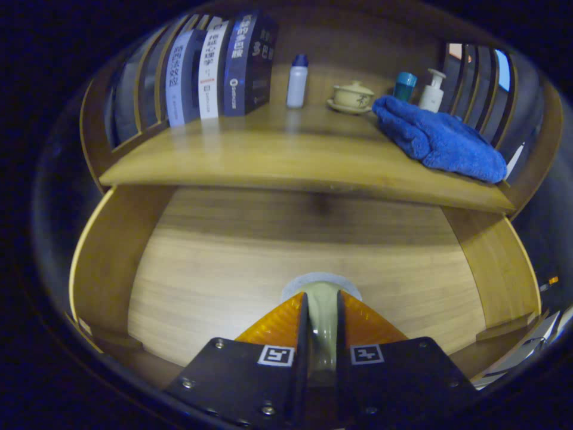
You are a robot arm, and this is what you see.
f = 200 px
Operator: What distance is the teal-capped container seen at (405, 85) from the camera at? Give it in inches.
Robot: 9.4 in
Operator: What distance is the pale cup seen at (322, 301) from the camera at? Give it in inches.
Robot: 4.6 in
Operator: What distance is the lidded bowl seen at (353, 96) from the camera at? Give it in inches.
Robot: 10.4 in
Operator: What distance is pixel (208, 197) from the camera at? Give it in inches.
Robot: 12.0 in
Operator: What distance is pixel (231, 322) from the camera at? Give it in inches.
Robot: 6.8 in
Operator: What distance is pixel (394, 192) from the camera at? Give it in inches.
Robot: 5.4 in
